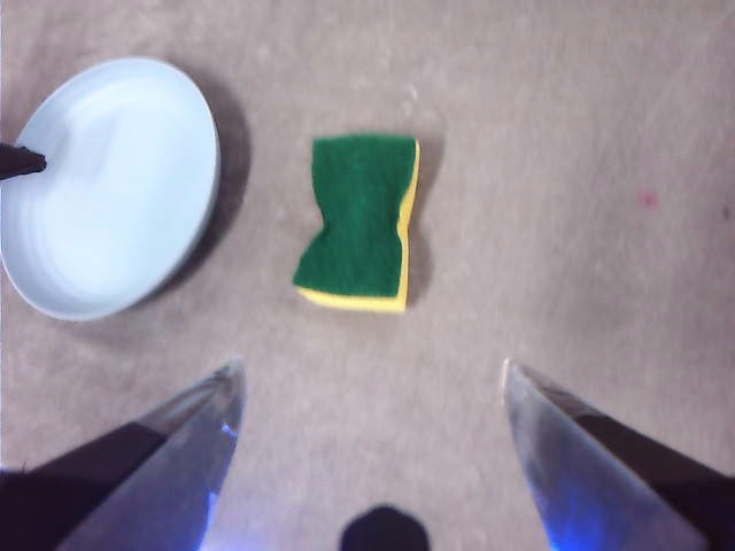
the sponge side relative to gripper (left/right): left
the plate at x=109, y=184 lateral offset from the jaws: 0.208 m left
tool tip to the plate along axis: 0.291 m
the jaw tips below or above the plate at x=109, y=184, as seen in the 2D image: below
